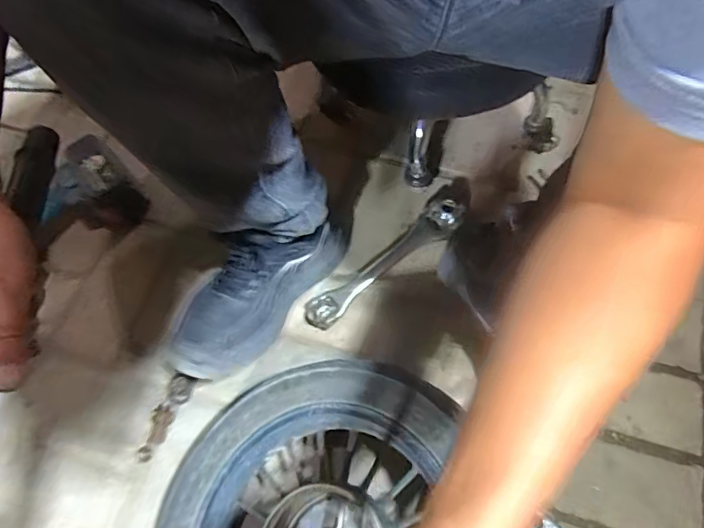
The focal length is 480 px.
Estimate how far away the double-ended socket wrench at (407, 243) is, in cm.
62.4
